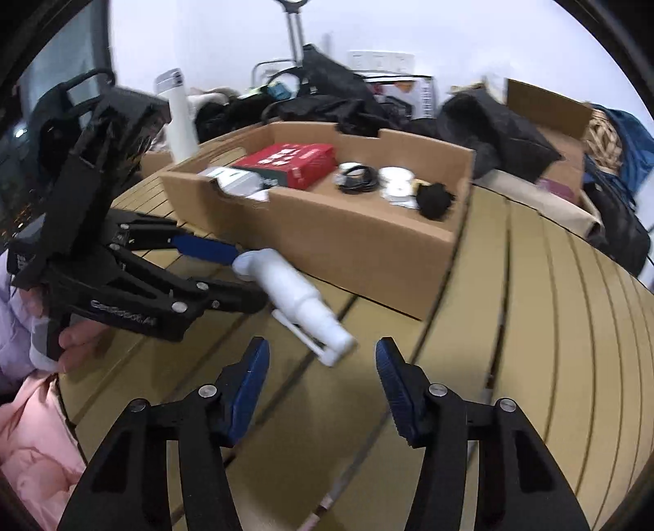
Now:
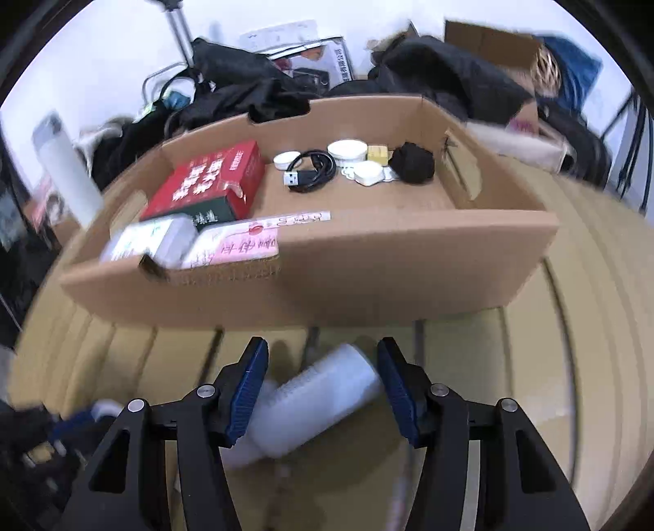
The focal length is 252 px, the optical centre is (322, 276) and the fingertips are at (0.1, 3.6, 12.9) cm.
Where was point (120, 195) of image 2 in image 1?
[223, 145]
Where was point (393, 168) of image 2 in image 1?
[417, 199]
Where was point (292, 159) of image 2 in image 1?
[350, 167]
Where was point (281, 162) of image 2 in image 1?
[343, 167]
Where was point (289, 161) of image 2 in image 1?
[347, 168]
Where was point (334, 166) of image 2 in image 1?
[377, 183]
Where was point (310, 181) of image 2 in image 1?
[351, 185]
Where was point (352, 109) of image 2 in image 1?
[407, 144]
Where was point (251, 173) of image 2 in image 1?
[317, 166]
